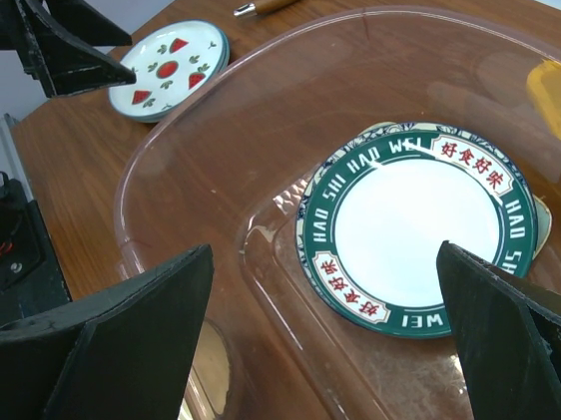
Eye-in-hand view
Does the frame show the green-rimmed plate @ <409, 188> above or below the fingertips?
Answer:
above
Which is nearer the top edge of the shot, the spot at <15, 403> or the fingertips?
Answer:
the fingertips
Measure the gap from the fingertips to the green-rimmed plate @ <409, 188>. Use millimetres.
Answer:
247
